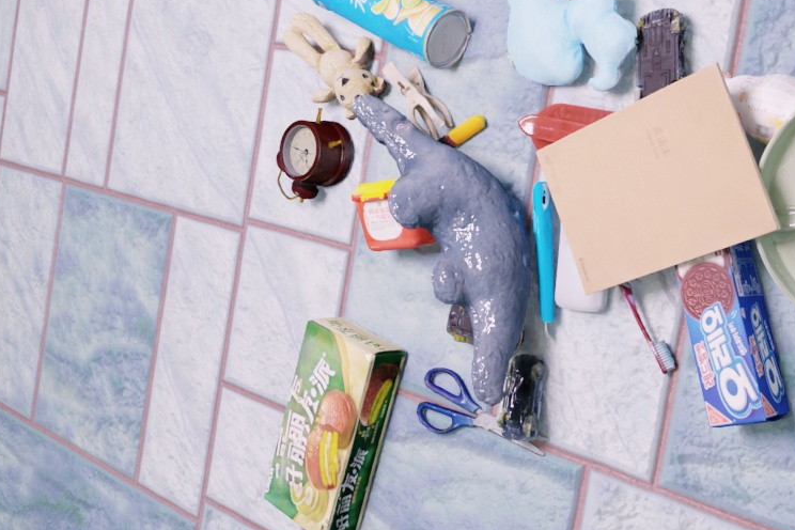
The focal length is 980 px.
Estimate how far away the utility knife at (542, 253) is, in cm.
101.3
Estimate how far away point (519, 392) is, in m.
1.001
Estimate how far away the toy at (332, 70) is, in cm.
118.7
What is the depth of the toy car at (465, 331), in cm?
105.0
